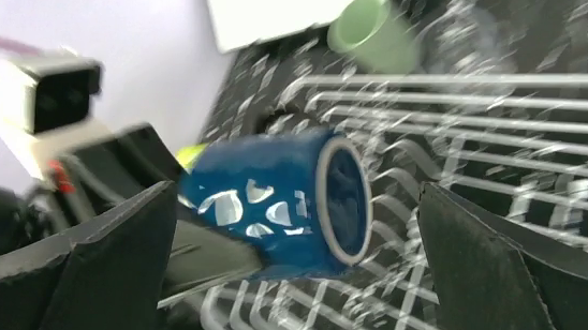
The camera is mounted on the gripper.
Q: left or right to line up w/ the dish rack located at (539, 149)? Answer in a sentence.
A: For the dish rack, it's right.
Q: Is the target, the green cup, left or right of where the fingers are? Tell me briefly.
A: Right, I think.
